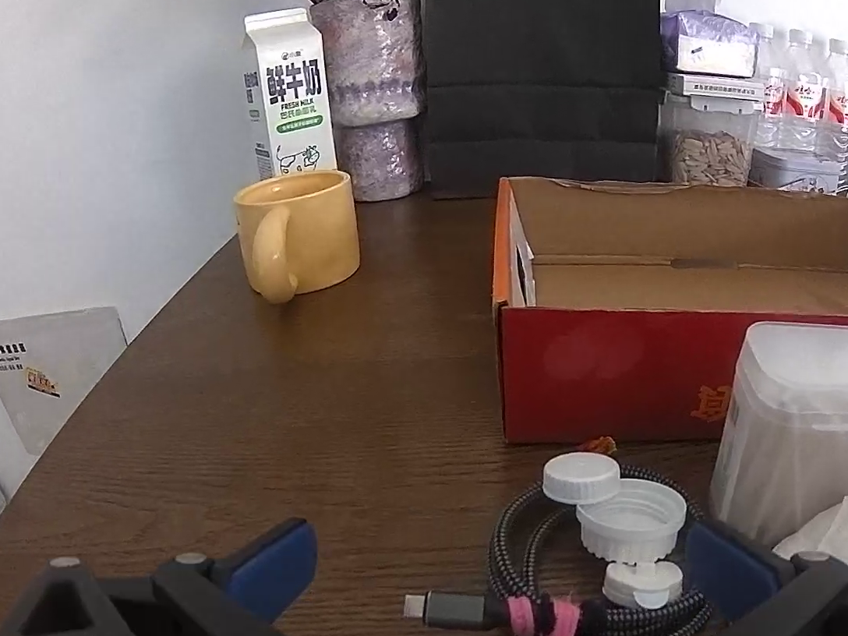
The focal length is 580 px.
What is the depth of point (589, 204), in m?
0.43
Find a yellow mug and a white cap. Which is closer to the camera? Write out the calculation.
Yellow mug: pixel (296, 223), depth ≈ 39.2 cm
White cap: pixel (574, 479), depth ≈ 21.1 cm
Compare the depths: 21.1 < 39.2
Closer to the camera: white cap
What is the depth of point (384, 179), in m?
0.63
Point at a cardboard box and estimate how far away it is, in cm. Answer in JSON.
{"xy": [708, 258], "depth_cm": 44.8}
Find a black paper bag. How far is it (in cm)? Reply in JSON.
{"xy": [543, 51], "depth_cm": 55.1}
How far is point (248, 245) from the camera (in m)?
0.40
